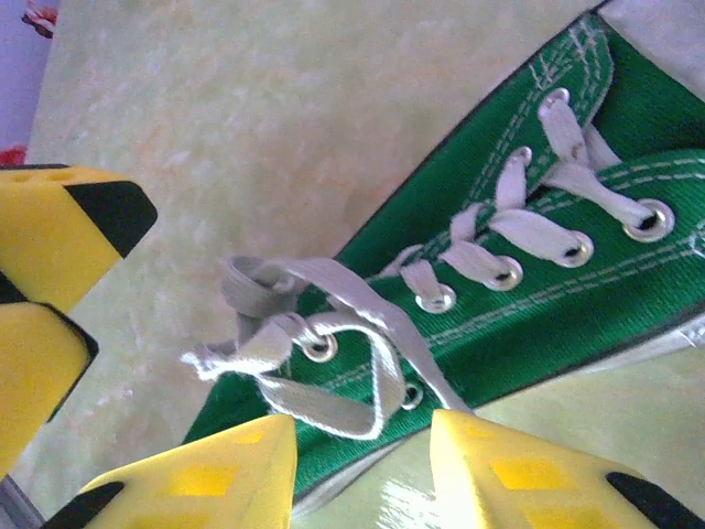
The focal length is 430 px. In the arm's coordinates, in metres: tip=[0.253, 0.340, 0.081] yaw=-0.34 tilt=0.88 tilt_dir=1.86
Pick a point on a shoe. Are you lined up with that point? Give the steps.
Shoe: pixel (530, 259)
Spot straight below the gripper: (431, 417)
Error right in the picture ~ 0.032 m
Error up in the picture ~ 0.038 m
Picture right, in the arm's axes = (cos(yaw), sin(yaw)) = (cos(-0.34), sin(-0.34)) = (0.943, -0.333)
Picture up, in the arm's axes = (-sin(yaw), cos(yaw)) = (0.333, 0.943)
Move = error right * picture right + error up * picture up = 0.032 * (0.943, -0.333) + 0.038 * (0.333, 0.943) = (0.043, 0.025) m
Target = tip + move = (0.253, 0.340) + (0.043, 0.025) = (0.296, 0.365) m
Length of the move = sqrt(0.043**2 + 0.025**2) = 0.050 m
Lined up (within 0.02 m)? 0.050 >= 0.02, so no
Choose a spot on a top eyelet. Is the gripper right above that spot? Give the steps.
Top eyelet: pixel (659, 225)
Spot straight below the gripper: (431, 417)
Error right in the picture ~ 0.059 m
Error up in the picture ~ 0.042 m
Picture right, in the arm's axes = (cos(yaw), sin(yaw)) = (cos(-0.34), sin(-0.34)) = (0.943, -0.333)
Picture up, in the arm's axes = (-sin(yaw), cos(yaw)) = (0.333, 0.943)
Move = error right * picture right + error up * picture up = 0.059 * (0.943, -0.333) + 0.042 * (0.333, 0.943) = (0.070, 0.020) m
Target = tip + move = (0.253, 0.340) + (0.070, 0.020) = (0.323, 0.360) m
Length of the move = sqrt(0.070**2 + 0.020**2) = 0.073 m
Lined up (within 0.02 m)? 0.073 >= 0.02, so no
